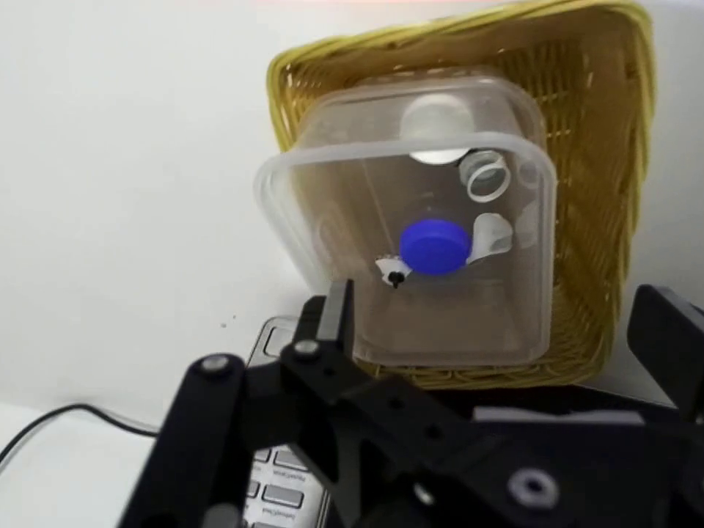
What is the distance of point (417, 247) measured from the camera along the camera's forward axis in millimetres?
280

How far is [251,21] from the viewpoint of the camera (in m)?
0.267

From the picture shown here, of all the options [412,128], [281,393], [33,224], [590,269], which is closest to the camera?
[281,393]

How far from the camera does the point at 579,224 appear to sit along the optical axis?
28.4cm

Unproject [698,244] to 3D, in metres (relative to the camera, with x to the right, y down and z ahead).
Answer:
(0.217, -0.012, 0.304)

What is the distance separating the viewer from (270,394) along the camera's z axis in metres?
0.118

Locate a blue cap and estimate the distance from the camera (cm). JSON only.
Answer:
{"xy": [434, 246], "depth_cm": 27.6}

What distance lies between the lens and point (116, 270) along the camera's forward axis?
43.0 cm

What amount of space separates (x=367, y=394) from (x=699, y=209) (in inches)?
11.19

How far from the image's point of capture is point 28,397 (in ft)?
2.036

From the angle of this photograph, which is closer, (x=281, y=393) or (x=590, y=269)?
(x=281, y=393)

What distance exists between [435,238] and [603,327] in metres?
0.112

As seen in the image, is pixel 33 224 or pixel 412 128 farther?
pixel 33 224

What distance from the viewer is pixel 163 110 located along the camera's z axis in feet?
1.034

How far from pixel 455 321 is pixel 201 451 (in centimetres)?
24.6

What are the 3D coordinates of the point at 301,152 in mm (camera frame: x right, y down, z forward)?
(-18, -41, 186)

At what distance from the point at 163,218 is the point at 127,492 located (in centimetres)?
37.3

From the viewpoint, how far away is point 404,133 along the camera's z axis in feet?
0.624
